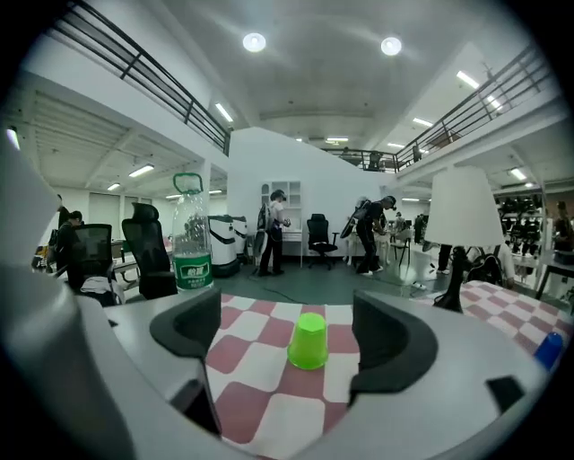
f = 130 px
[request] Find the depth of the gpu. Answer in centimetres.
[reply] I don't see any gpu in this image.
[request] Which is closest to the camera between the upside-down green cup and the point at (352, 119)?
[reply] the upside-down green cup
